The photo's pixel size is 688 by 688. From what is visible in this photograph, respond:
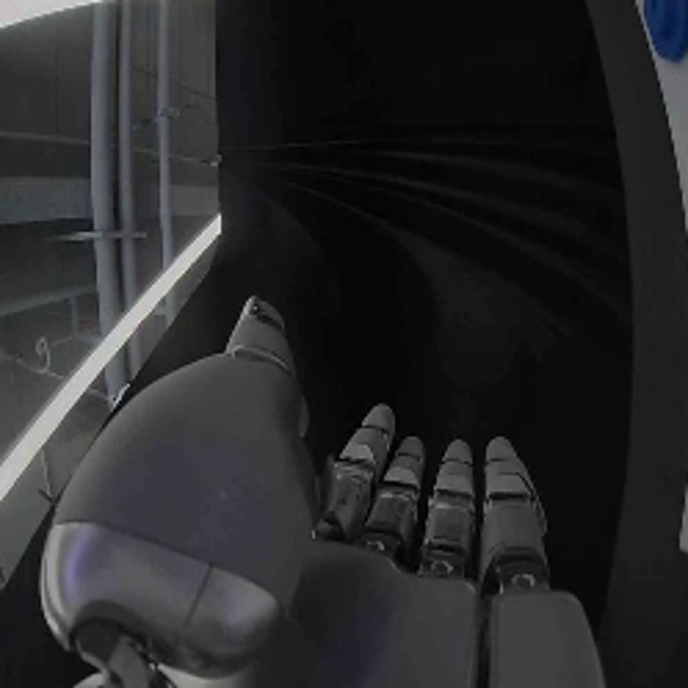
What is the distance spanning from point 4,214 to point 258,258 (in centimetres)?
145.0

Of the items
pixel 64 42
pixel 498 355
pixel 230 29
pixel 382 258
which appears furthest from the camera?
pixel 64 42

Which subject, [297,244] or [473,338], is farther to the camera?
[297,244]

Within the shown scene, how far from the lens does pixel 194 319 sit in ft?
3.66

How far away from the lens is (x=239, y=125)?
125.9 centimetres

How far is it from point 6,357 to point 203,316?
5.148 feet

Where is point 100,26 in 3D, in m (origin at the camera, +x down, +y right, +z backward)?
(-1.498, -1.368, -1.590)

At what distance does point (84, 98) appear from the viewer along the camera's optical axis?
1.79 metres

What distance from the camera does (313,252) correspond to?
3.405 ft

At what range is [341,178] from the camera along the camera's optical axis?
1.06 m

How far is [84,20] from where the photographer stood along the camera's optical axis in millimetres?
1651

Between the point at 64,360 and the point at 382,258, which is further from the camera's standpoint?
the point at 64,360

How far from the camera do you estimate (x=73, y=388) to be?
4.058ft

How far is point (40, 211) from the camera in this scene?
1526 millimetres

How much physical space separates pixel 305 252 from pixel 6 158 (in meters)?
1.80

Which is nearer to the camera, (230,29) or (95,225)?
(230,29)

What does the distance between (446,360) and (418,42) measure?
709mm

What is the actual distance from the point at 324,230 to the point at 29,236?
5.840 feet

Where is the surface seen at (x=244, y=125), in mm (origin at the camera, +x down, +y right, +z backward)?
(-634, -346, -1246)

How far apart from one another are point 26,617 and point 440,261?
3.793 feet

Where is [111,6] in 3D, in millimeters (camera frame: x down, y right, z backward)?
(-1595, -1303, -1583)

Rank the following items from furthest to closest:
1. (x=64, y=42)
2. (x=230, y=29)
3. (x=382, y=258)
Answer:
1. (x=64, y=42)
2. (x=230, y=29)
3. (x=382, y=258)

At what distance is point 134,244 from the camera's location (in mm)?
1995
